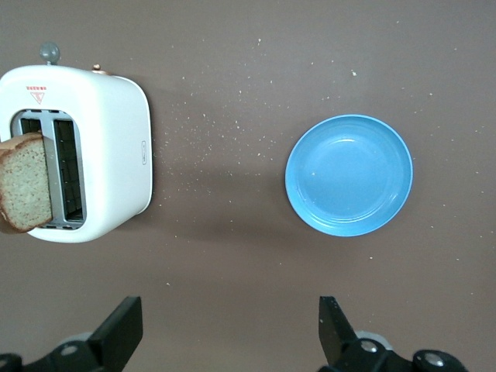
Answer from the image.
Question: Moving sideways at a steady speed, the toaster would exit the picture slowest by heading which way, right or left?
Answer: Right

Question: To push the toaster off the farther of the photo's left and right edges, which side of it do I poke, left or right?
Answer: Left

